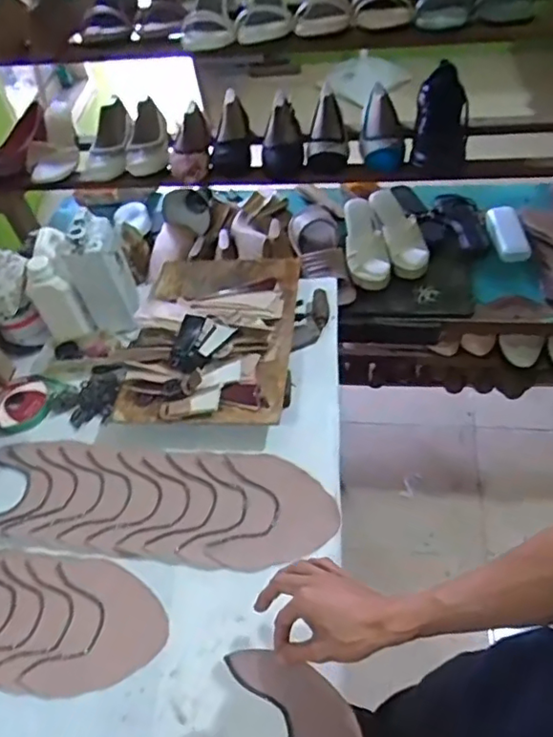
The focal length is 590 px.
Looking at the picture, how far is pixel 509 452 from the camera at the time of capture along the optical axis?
170.8 centimetres

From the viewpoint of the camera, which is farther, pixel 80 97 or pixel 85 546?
pixel 80 97

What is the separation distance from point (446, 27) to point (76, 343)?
2.579ft

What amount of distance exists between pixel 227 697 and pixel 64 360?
610 millimetres

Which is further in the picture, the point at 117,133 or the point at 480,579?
the point at 117,133

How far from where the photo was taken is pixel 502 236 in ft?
4.18

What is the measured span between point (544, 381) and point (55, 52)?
4.127ft

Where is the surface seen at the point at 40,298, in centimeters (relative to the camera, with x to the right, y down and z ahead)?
(-38.7, -11.4, 97.7)

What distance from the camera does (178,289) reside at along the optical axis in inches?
42.28

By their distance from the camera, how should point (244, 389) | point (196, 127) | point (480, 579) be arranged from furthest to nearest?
1. point (196, 127)
2. point (244, 389)
3. point (480, 579)

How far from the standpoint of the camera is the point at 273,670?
0.60 metres

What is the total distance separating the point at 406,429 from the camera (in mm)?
1770

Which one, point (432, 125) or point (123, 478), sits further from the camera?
point (432, 125)

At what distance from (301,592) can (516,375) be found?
3.416ft

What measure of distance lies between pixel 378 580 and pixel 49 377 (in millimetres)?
938

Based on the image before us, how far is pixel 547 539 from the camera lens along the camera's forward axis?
0.47m

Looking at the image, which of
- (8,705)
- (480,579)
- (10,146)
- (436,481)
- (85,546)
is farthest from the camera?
(436,481)

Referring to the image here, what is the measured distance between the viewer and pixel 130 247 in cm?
131.8

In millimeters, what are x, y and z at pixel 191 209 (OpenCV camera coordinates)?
(-209, -390, 1468)

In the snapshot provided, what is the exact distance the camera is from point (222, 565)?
77.2 centimetres

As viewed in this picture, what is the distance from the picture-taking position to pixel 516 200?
137.7 centimetres

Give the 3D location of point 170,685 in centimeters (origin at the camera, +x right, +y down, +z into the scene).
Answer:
(-12.7, 37.9, 68.9)

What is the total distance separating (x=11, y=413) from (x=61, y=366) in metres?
0.11
